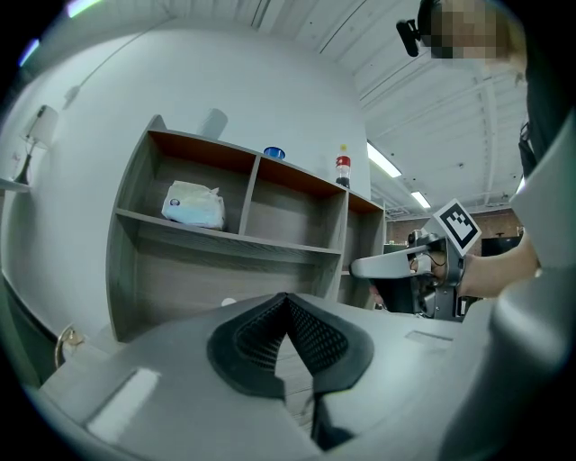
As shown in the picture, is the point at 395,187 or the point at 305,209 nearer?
the point at 305,209

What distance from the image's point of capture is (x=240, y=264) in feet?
1.33

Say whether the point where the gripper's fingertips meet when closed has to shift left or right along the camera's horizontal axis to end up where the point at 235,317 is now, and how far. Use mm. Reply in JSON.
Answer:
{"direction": "left", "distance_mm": 35}

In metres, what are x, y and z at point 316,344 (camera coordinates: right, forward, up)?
(0.018, 0.069, -0.073)

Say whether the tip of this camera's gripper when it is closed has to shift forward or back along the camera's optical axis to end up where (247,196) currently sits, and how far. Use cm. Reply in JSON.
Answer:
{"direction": "forward", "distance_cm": 19.2}

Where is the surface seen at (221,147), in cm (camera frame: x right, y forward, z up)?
(-16.3, 28.9, 20.1)

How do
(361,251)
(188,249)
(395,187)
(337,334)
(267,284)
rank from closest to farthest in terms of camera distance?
1. (337,334)
2. (188,249)
3. (267,284)
4. (361,251)
5. (395,187)

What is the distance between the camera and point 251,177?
307mm

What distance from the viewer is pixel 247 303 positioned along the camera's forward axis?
0.08 meters

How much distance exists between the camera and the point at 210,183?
384 mm

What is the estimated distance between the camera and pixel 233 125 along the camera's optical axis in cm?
42.0

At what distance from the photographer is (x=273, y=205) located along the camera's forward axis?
0.46 metres

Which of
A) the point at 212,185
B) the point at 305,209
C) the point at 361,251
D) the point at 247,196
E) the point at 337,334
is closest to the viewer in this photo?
the point at 337,334

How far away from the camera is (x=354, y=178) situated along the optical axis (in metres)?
0.66

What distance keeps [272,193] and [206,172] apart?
0.750 feet

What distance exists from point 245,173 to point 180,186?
21.1cm

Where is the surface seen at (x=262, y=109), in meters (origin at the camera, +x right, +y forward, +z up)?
(-0.109, 0.470, 0.511)

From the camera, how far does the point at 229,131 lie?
41.3cm

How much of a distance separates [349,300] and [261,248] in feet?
1.65

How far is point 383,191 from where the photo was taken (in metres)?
3.31

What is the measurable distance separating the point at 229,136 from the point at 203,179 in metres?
0.19

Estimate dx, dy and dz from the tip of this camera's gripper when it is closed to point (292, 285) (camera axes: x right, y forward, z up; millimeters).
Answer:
(8, 363, -158)

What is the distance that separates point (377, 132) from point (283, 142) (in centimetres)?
214.2

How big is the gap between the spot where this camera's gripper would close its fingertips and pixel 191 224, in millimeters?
270

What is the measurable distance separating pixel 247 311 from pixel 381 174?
11.927 ft

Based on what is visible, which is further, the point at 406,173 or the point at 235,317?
the point at 406,173

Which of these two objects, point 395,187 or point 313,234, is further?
point 395,187
